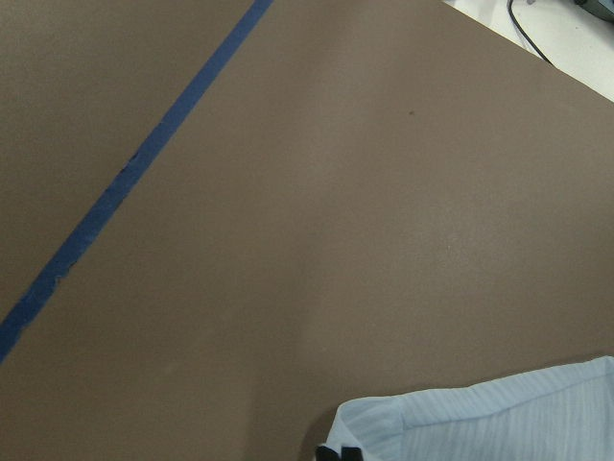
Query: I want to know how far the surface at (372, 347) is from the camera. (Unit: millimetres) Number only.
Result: 227
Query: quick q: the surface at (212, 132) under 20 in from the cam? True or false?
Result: true
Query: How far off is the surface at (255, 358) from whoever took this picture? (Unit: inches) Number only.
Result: 8.3
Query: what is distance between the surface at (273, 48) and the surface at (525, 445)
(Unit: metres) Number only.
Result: 0.267
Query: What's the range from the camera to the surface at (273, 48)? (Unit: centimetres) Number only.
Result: 28.2
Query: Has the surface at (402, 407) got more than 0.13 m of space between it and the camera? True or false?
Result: true
